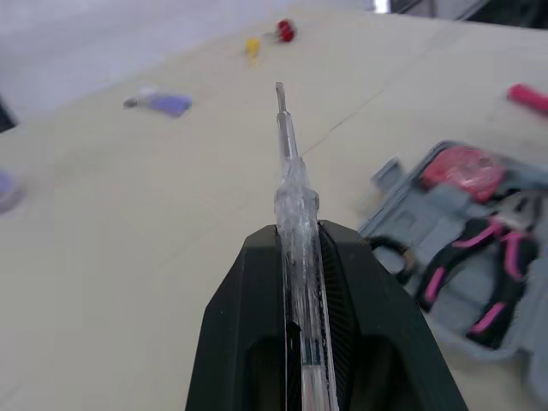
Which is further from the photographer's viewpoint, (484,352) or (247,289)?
(484,352)

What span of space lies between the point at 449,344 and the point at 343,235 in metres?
0.17

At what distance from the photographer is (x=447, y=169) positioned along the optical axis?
1.006 feet

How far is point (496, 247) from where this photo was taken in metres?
0.24

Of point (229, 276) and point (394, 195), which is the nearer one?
point (229, 276)

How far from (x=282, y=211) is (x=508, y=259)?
0.689 ft

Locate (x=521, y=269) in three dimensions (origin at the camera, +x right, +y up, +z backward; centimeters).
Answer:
(16.9, -4.3, -22.6)

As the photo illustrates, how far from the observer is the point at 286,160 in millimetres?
114

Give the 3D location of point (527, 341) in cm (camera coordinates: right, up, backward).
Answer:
(14.7, -7.8, -19.2)

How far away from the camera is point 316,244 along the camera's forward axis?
3.48 inches

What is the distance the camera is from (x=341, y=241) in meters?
0.08

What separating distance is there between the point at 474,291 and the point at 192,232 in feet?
0.73

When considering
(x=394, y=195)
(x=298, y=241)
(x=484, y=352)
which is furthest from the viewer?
(x=394, y=195)

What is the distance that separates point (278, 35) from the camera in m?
0.66

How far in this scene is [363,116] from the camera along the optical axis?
415mm

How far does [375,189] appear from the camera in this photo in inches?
12.14

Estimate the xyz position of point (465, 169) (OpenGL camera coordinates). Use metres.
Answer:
(0.175, 0.034, -0.304)

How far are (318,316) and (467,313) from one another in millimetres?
179

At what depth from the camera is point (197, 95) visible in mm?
504

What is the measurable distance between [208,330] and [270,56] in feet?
1.96

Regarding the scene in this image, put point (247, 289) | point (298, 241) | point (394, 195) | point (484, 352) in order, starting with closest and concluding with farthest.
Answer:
point (247, 289), point (298, 241), point (484, 352), point (394, 195)

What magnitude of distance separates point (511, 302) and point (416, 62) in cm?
42.4

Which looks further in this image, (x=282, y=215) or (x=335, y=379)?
(x=282, y=215)
